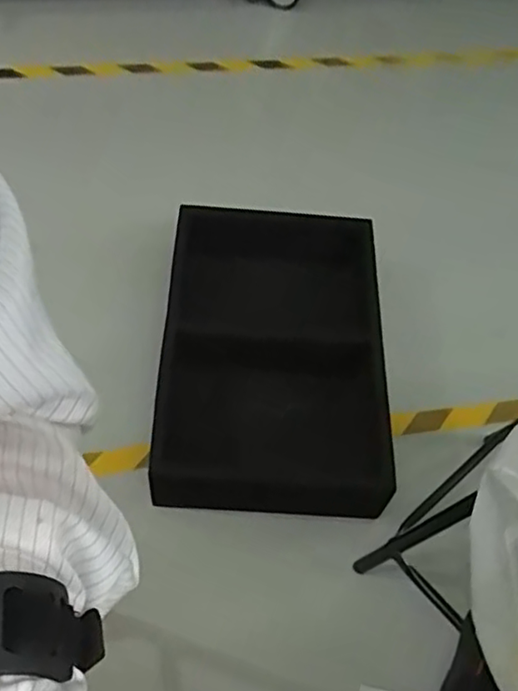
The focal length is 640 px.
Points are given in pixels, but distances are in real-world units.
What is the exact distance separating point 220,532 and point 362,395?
336 millimetres

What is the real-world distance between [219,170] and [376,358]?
0.87 meters

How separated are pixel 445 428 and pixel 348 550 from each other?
34.4cm

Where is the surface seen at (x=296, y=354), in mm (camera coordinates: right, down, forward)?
(64, 19, 1112)

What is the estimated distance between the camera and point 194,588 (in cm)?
91.1

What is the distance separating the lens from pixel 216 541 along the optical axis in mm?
958

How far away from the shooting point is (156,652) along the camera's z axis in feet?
2.80

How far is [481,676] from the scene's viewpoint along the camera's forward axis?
734mm

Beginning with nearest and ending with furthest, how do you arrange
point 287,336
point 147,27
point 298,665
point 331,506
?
point 298,665 → point 331,506 → point 287,336 → point 147,27

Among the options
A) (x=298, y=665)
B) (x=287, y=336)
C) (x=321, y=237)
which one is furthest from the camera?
(x=321, y=237)

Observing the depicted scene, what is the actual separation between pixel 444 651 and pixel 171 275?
0.80 meters

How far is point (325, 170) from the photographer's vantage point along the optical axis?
1.70 m

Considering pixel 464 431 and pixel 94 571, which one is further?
pixel 464 431

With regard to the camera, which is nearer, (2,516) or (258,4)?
(2,516)

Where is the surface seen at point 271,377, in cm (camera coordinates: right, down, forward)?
(2.0, 5.8, 110.6)

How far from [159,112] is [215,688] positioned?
4.576ft

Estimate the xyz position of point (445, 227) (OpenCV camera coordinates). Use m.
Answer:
(0.409, -0.251, 1.459)

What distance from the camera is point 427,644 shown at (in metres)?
0.89

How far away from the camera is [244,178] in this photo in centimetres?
178.6

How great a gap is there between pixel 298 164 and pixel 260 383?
2.640 ft

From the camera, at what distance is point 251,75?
1621 mm

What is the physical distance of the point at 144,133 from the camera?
70.08 inches

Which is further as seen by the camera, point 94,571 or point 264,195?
point 264,195
